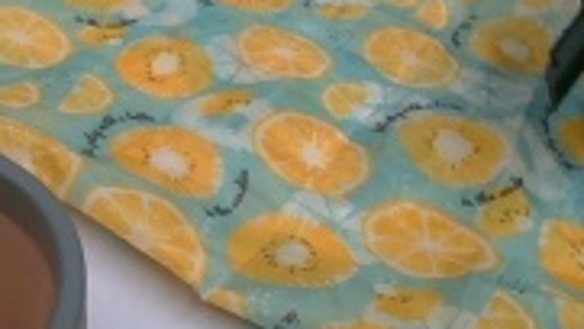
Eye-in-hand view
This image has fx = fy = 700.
Input: How far back from the lens is point (582,149) (cm)? Round it. Don't use digits.
Output: thirty-five centimetres
Input: Kindly provide the distance between point (582,149) and point (66,14). Use cm. Round it. Don't use digits.
Output: twenty-five centimetres
Input: Next, the distance between point (566,120) and point (427,62). Use cm. Round it. Don't use digits.
Output: seven centimetres
Input: Please tell me whether point (79,179) or point (427,62) is farther from the camera.
Output: point (427,62)
Input: How far off is point (566,120) from whoever took this picture (cm)? Round it. Don't use digits.
Output: thirty-six centimetres
Input: How far off is point (250,208) from whoever took this picture (cm)? Round it. Don't use digits.
Output: twenty-seven centimetres
